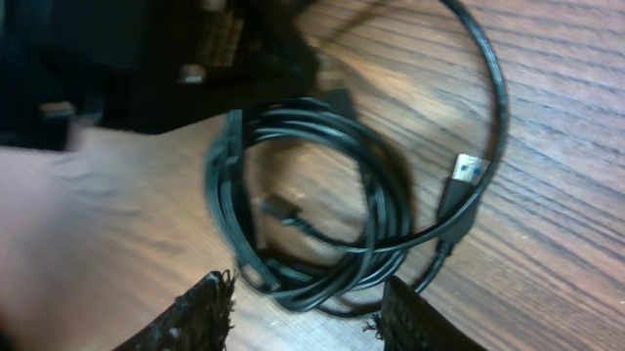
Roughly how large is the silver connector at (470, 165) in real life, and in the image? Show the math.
Actual span ≈ 1.3 cm
Opposite edges: (466, 181), (473, 156)
Span in the image = √((473 - 466)² + (181 - 156)²) = 26 px
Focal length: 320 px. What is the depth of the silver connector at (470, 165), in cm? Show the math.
Depth = focal length · actual span / span in the image = 320 · 1.3 / 26 = 16.0 cm
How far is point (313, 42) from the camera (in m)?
0.183
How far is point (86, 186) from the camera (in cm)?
26.8
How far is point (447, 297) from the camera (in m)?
0.155
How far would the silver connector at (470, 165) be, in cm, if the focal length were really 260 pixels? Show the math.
Depth = focal length · actual span / span in the image = 260 · 1.3 / 26 = 13.0 cm
